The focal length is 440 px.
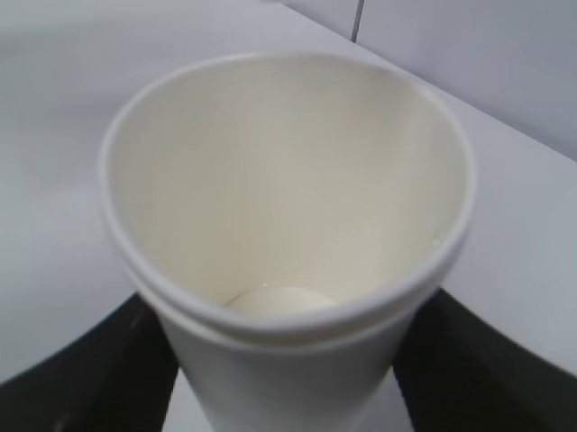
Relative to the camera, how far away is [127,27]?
47.2 centimetres

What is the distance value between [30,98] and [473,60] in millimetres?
369

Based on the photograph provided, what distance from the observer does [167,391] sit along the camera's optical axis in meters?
0.103

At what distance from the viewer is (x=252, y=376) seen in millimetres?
75

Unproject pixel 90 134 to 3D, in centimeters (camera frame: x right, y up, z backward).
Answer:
(-14.4, 4.7, -32.2)

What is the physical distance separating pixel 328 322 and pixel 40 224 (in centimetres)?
23.8

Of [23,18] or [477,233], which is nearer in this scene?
[477,233]

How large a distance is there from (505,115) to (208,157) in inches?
13.72

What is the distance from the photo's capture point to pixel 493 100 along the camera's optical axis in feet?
1.277

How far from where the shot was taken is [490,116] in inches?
15.30

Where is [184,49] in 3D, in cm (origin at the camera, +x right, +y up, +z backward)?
(-10.6, 15.1, -44.4)

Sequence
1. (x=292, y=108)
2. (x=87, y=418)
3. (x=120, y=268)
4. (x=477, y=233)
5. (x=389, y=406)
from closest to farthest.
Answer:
(x=87, y=418) → (x=292, y=108) → (x=389, y=406) → (x=120, y=268) → (x=477, y=233)

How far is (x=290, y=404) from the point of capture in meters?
0.085

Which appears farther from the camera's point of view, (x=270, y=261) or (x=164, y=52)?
(x=164, y=52)

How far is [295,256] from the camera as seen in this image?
15.0 cm

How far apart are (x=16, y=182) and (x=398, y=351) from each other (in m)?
0.262

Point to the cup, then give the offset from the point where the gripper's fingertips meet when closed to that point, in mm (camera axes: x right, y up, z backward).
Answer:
(288, 226), offset (1, 17, -20)

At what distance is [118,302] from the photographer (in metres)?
0.218
